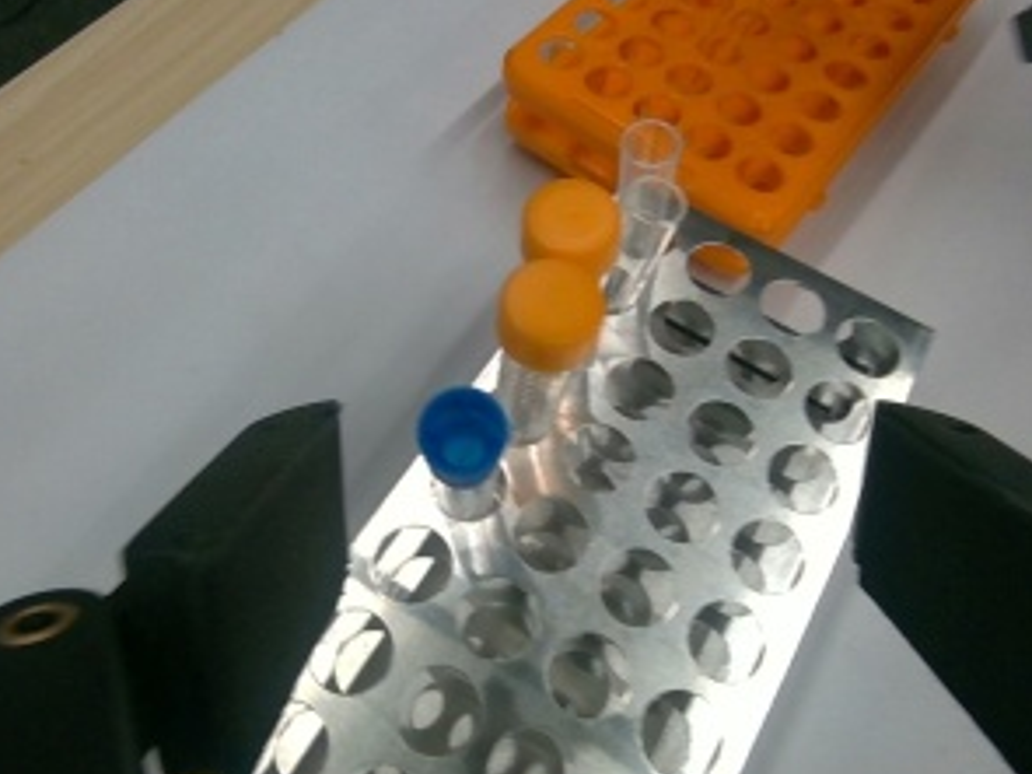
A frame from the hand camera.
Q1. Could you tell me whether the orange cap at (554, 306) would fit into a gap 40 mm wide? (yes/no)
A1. Yes.

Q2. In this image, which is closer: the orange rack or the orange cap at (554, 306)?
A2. The orange cap.

